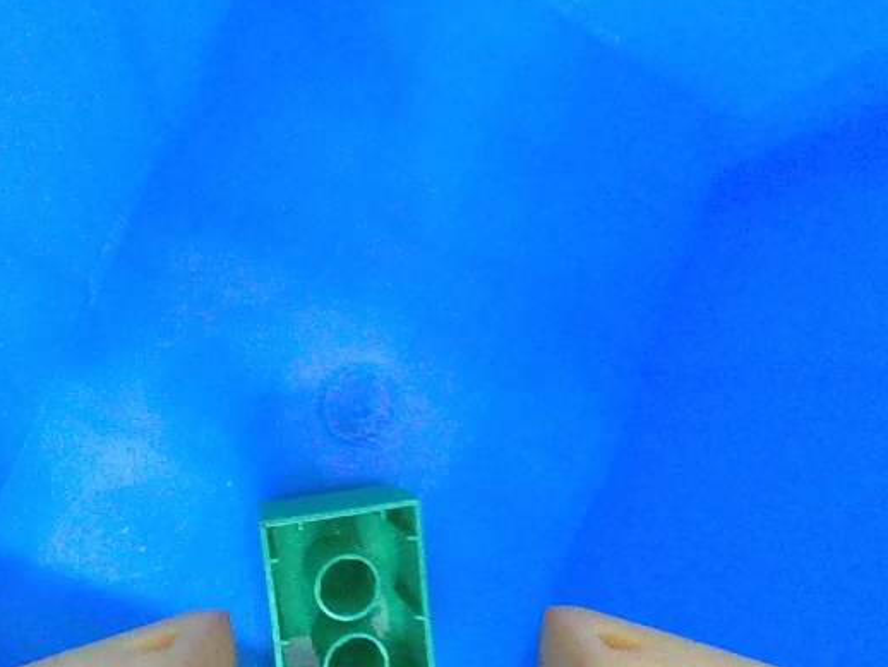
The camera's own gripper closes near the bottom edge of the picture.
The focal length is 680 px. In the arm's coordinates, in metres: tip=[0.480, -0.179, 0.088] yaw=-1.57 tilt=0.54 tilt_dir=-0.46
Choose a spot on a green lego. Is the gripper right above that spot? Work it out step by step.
Green lego: pixel (342, 551)
Going straight down, the gripper lands at: (331, 579)
Error right in the image ~ 0.002 m
Error up in the image ~ 0.006 m
Image right, in the arm's axes = (cos(yaw), sin(yaw)) = (cos(-1.57), sin(-1.57)) = (0.001, -1.000)
Image up, in the arm's axes = (-sin(yaw), cos(yaw)) = (1.000, 0.001)
Move = error right * image right + error up * image up = 0.002 * (0.001, -1.000) + 0.006 * (1.000, 0.001) = (0.006, -0.002) m
Target = tip + move = (0.480, -0.179) + (0.006, -0.002) = (0.486, -0.181) m
Length of the move = sqrt(0.006**2 + (-0.002)**2) = 0.006 m
Lined up (within 0.02 m)? 0.006 < 0.02, so yes
